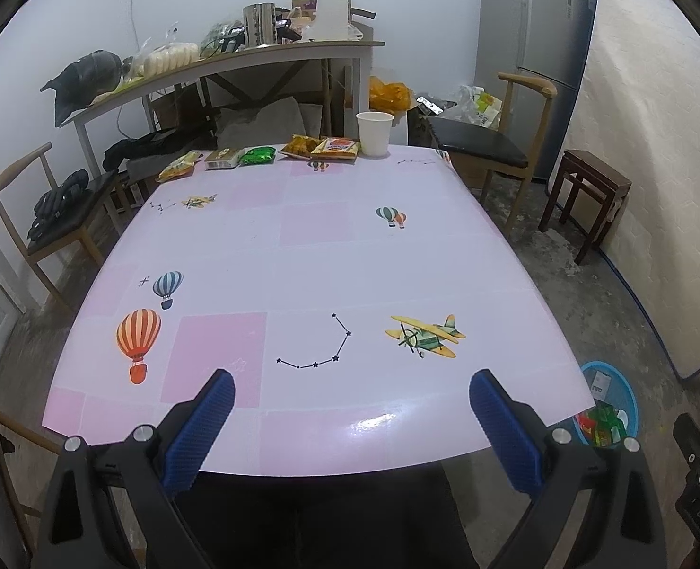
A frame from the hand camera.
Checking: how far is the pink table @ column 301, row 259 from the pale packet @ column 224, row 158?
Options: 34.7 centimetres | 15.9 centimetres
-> 34.7 centimetres
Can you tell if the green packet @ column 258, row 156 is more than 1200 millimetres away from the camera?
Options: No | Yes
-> No
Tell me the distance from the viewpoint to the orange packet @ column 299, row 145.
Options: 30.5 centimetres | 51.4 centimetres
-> 51.4 centimetres
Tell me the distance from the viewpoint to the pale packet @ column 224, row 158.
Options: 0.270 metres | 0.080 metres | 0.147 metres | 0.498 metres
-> 0.498 metres
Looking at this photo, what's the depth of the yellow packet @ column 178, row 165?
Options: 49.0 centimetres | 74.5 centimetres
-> 49.0 centimetres
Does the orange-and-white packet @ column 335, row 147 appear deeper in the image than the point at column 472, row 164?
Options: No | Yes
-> No
